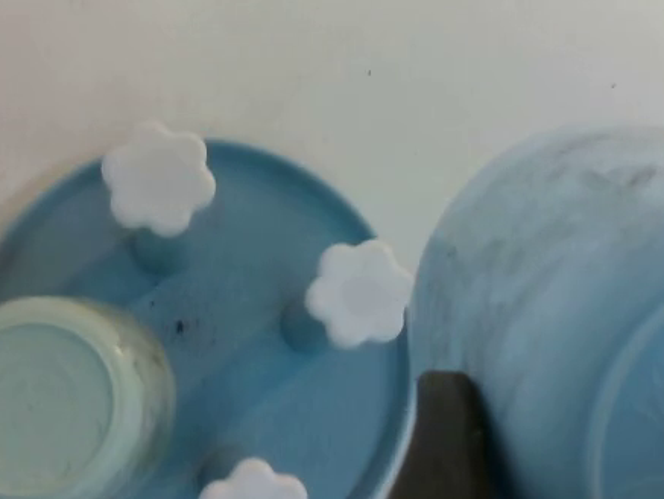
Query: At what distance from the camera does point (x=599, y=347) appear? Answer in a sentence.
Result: It's about 94 millimetres away.
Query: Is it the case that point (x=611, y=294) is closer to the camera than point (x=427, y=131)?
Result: yes
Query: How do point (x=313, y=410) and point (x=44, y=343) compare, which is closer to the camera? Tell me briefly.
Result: Looks like point (x=44, y=343).
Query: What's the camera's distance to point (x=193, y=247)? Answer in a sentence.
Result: It's about 410 millimetres away.
